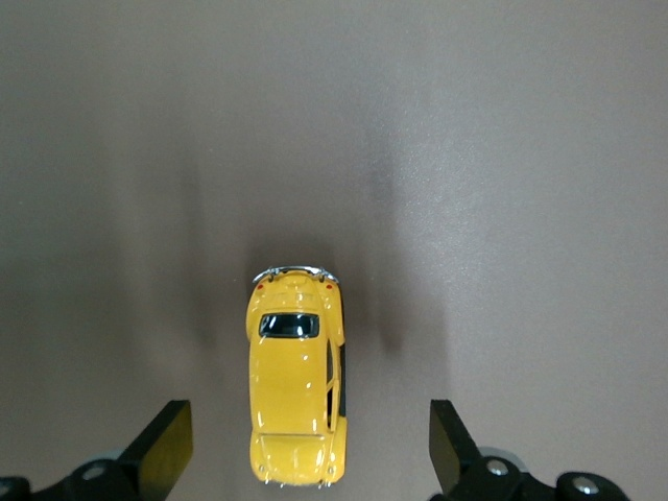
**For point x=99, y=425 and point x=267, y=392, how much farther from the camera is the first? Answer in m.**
0.049 metres.

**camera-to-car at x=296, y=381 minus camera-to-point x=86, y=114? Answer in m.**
-0.027 metres.

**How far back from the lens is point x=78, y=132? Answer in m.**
0.193 metres.

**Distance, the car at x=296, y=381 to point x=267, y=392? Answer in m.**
0.013 metres.

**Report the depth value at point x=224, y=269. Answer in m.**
0.201 metres.

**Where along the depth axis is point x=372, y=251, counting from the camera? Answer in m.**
0.195 metres.

